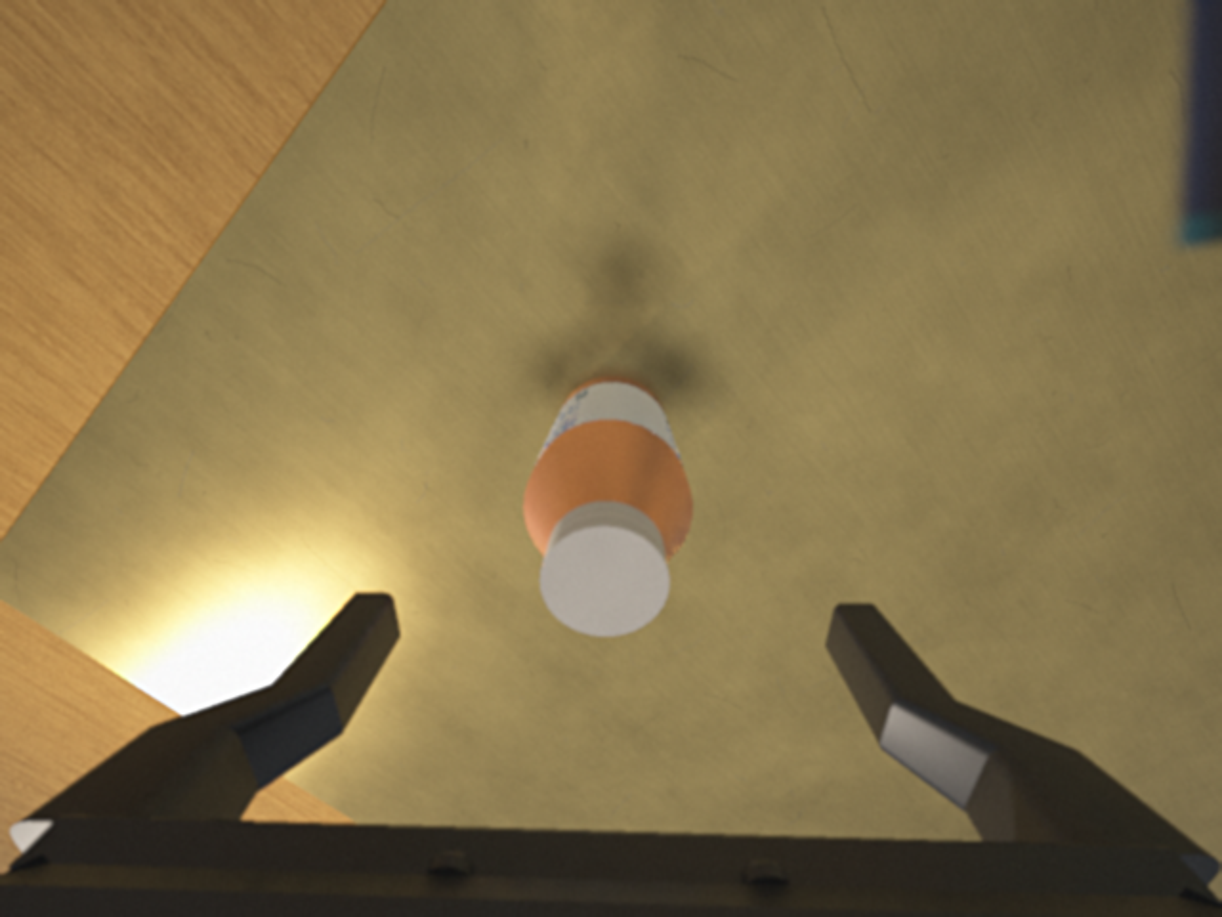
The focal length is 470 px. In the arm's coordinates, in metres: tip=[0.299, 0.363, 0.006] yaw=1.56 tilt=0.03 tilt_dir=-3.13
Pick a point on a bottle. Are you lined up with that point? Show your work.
Bottle: at (610, 503)
Where the gripper would land: (612, 605)
Gap right in the picture ≈ -0.001 m
Gap up in the picture ≈ 0.021 m
Picture right, in the arm's axes = (cos(yaw), sin(yaw)) = (cos(1.56), sin(1.56)) = (0.011, 1.000)
Picture up, in the arm's axes = (-sin(yaw), cos(yaw)) = (-1.000, 0.011)
Move = gap right × picture right + gap up × picture up = -0.001 × (0.011, 1.000) + 0.021 × (-1.000, 0.011) = (-0.021, -0.001) m
New position = tip + move = (0.299, 0.363) + (-0.021, -0.001) = (0.278, 0.362) m
Length of the move = √((-0.021)² + (-0.001)²) = 0.021 m
Lined up (within 0.02 m)? 0.021 ≥ 0.02, so no
